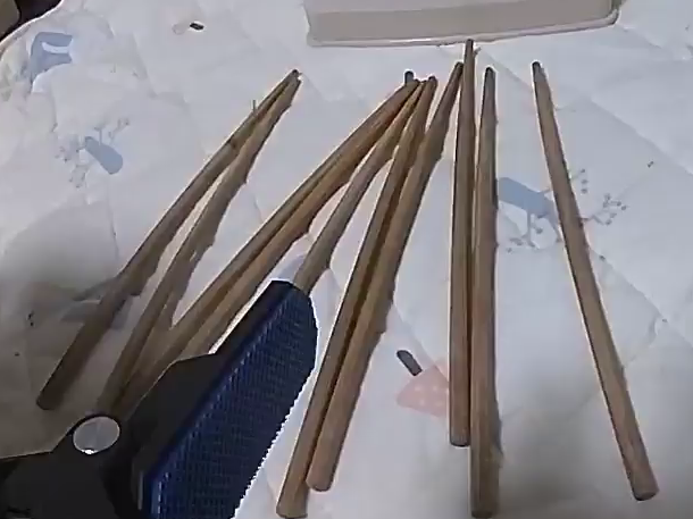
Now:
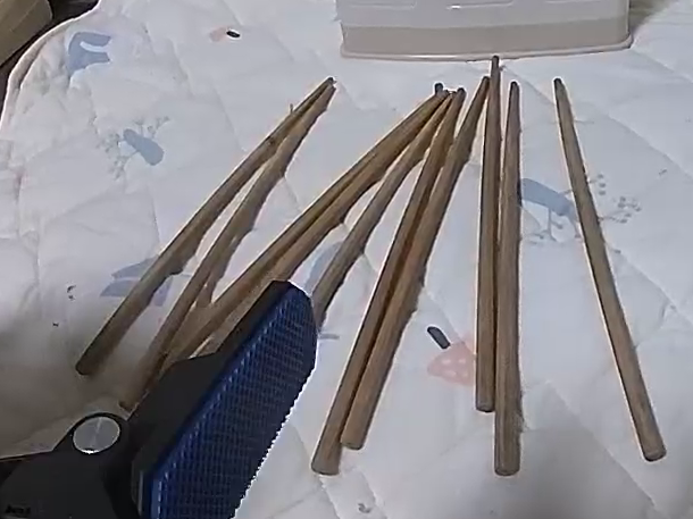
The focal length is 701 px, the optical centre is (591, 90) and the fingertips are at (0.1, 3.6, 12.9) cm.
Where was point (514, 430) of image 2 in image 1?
[491, 467]
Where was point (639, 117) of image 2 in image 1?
[625, 102]
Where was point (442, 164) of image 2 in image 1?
[412, 162]
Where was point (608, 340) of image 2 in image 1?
[593, 361]
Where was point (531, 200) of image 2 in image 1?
[508, 201]
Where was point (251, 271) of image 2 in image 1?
[212, 290]
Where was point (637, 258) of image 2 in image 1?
[624, 265]
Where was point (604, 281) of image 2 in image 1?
[588, 292]
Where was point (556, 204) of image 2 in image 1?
[535, 206]
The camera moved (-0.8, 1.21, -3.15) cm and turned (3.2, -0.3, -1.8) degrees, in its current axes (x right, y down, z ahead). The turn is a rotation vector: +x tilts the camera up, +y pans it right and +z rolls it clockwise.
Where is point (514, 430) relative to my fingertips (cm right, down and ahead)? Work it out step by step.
Match in image 1: (491, 467)
Lens distortion: too large to triangulate
Estimated depth ≈ 22.9 cm
Right of the camera ≈ -2.8 cm
Down from the camera ≈ 12.2 cm
From the fingertips = (right, down, depth) - fingertips = (-2.8, 12.2, 22.9) - (0.1, 3.6, 12.9) = (-2.9, 8.6, 10.0) cm
Would the fingertips close on that exact spot? no
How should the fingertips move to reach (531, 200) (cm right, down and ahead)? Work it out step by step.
Match in image 1: (508, 201)
Lens distortion: small
With the camera's turn undone = (508, 201) rotated by (-3.2, 0.3, 1.8) degrees = (507, 239)
Shift in y = 239 - 200 = 39 px
Pixels from centre = 239 - 90 = 149 px
Depth = (focal length * move down - pixels from centre * move ahead) / shift = (701 * 1.21 - 149 * (-3.15)) / 39 = (848.21 - (-469.35)) / 39 = 1317.56 / 39 = 33.8 cm
Right of the camera = (x - centre x) * depth / focal length = (531 - 591) * 33.8 / 701 = -2.9 cm
Down from the camera = (y - centre y) * depth / focal length = (200 - 90) * 33.8 / 701 = 5.3 cm
From the fingertips = (right, down, depth) - fingertips = (-2.9, 5.3, 33.8) - (0.1, 3.6, 12.9) = (-3.0, 1.7, 20.9) cm
Would the fingertips close on that exact spot? no
